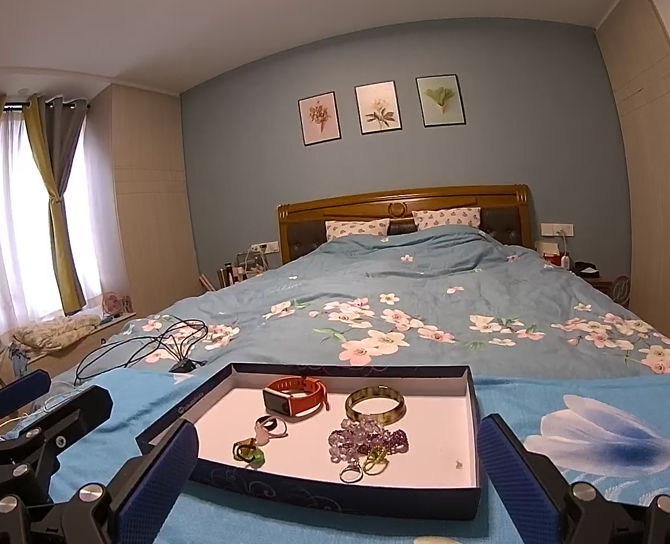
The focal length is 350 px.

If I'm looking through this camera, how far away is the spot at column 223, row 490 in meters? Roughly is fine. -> 0.2m
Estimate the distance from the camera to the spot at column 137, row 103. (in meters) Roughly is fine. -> 2.3m
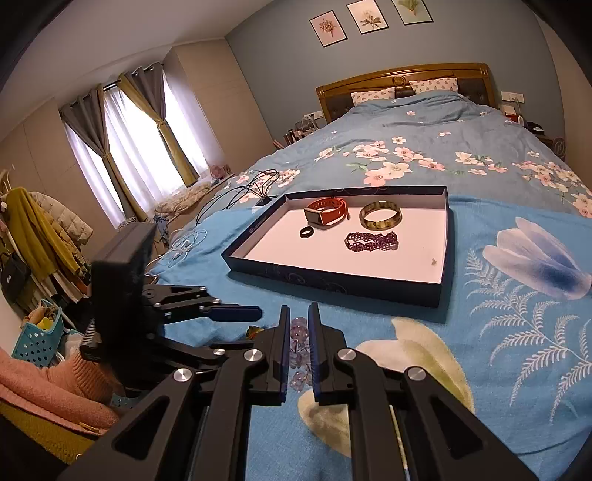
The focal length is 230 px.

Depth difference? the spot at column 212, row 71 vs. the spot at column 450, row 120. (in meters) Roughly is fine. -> 0.9m
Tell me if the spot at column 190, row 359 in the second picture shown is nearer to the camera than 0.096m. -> No
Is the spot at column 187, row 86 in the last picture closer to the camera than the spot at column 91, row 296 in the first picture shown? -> Yes
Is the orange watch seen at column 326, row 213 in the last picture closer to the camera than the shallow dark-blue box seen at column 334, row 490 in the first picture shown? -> No
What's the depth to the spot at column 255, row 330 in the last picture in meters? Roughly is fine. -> 0.2m
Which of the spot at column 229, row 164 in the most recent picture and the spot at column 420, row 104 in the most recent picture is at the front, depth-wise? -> The spot at column 420, row 104 in the most recent picture
